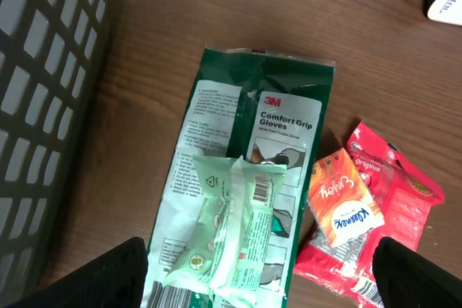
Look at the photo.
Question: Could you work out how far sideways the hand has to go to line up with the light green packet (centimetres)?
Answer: 3.0 cm left

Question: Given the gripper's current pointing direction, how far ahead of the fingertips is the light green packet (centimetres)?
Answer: 8.5 cm

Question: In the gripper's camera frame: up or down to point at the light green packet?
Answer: Down

